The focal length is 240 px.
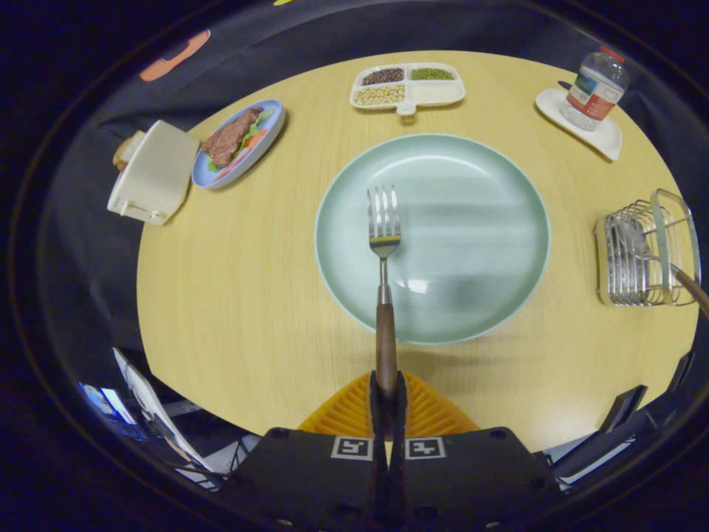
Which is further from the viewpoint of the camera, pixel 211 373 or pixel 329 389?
pixel 211 373

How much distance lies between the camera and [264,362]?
234mm

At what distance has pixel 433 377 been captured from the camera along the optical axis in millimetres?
174

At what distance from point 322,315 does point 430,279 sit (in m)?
0.107

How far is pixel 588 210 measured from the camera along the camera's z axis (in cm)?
14.7

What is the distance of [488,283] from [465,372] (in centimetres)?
8.9

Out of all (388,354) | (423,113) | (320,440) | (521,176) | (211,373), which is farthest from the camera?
(211,373)

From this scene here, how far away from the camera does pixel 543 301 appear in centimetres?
15.4

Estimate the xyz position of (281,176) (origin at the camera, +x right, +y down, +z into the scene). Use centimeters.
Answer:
(-9.9, -13.1, 27.9)

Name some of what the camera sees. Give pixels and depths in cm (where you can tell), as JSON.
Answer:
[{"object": "table", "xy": [235, 295], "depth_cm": 26.5}, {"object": "wire cutlery holder", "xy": [645, 255]}, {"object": "pale green plate", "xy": [493, 222], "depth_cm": 17.9}]

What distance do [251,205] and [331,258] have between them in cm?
16.4

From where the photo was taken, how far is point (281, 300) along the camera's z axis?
24.0 cm

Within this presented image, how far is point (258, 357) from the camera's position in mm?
238

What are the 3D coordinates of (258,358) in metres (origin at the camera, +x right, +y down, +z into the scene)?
(-0.115, 0.118, 0.237)

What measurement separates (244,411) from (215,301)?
179 millimetres

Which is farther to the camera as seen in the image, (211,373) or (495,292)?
(211,373)

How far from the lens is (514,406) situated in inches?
5.48

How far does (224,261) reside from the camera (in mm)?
285
